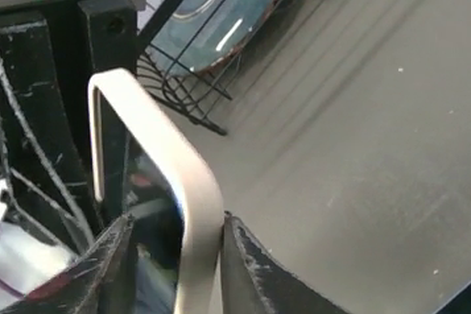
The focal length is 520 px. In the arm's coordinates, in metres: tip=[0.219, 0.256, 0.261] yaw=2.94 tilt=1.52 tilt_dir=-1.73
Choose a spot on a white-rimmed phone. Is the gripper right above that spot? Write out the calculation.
White-rimmed phone: at (149, 172)
Going straight down, the gripper lands at: (179, 227)
Gap right in the image ≈ 0.003 m
Gap up in the image ≈ 0.011 m
Image right, in the arm's axes = (cos(yaw), sin(yaw)) = (cos(2.94), sin(2.94)) = (-0.980, 0.200)
Image up, in the arm's axes = (-sin(yaw), cos(yaw)) = (-0.200, -0.980)
Move = gap right · image right + gap up · image up = 0.003 · (-0.980, 0.200) + 0.011 · (-0.200, -0.980) = (-0.005, -0.010) m
New position = tip + move = (0.219, 0.256) + (-0.005, -0.010) = (0.214, 0.246) m
Distance to move = √((-0.005)² + (-0.010)²) = 0.011 m
Lined up (within 0.02 m)? 0.011 < 0.02, so yes
